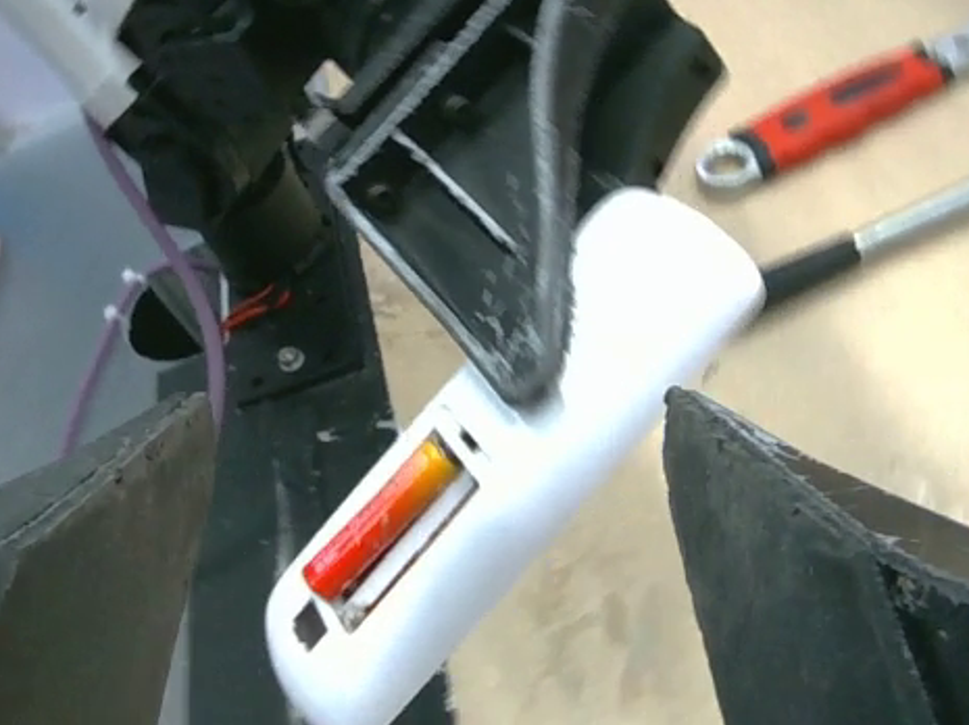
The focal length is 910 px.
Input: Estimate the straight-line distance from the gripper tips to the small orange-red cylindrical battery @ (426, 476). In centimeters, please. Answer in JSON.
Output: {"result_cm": 5.5}
